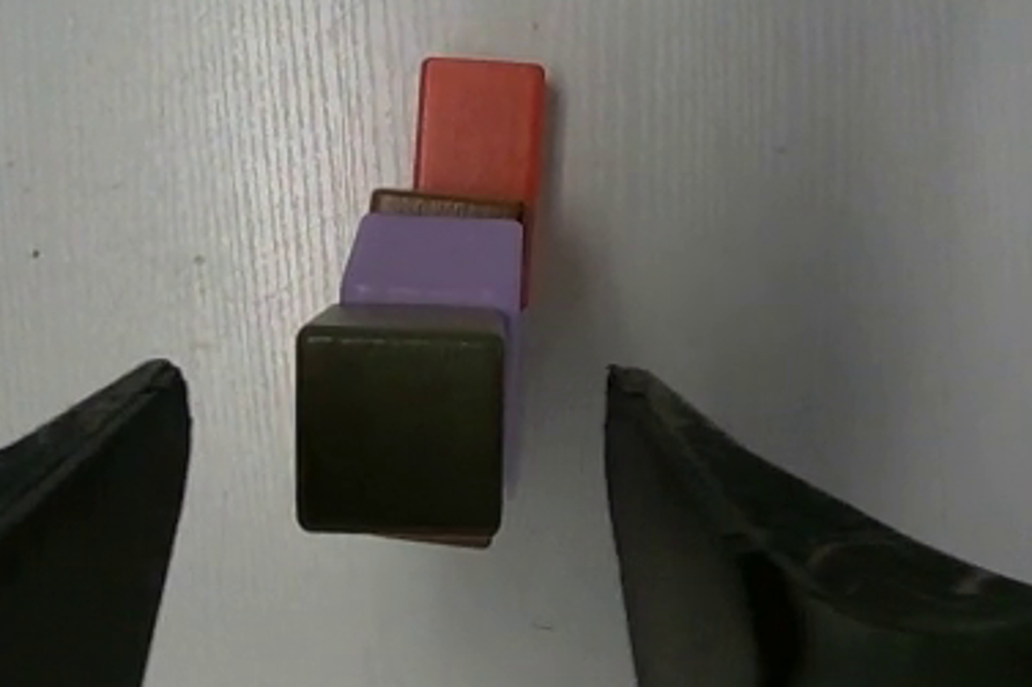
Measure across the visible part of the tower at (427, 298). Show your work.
True size ≈ 3.0 cm
Edge pixels: (342, 291), (524, 307)
Size in the image = √((524 - 342)² + (307 - 291)²) = 183 px
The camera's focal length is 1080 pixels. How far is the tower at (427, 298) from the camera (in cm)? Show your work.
Depth = focal length × true size / size in the image = 1080 × 3.0 / 183 = 17.7 cm
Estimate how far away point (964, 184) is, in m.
0.28
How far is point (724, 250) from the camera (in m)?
0.29
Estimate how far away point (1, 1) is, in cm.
29.4
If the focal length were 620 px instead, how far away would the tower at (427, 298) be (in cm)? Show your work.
Depth = focal length × true size / size in the image = 620 × 3.0 / 183 = 10.2 cm
